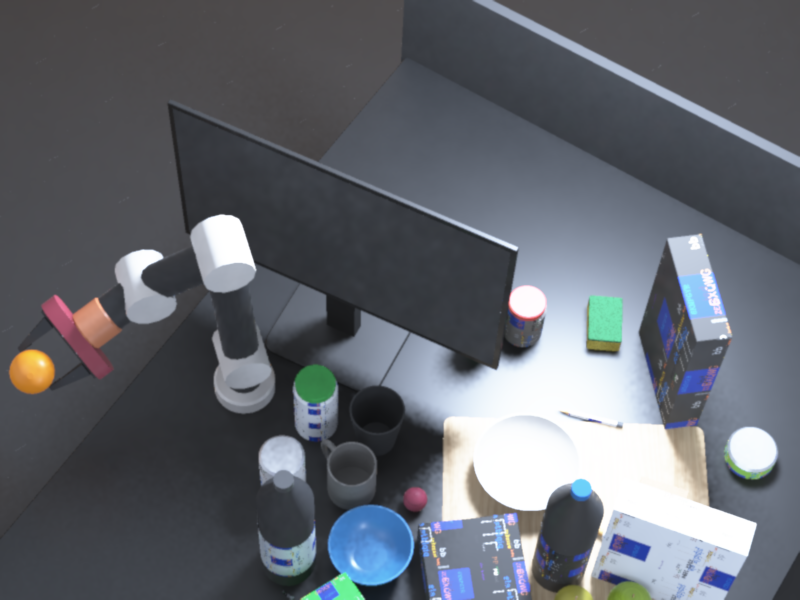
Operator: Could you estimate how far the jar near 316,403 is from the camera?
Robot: about 2.73 m
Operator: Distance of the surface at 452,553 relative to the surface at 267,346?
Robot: about 0.51 m
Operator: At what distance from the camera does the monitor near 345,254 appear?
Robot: about 2.70 m
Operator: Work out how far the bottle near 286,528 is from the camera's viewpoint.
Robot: about 2.51 m
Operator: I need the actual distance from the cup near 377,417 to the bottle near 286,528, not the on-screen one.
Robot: about 0.39 m
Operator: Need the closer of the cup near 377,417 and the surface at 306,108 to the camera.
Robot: the cup near 377,417
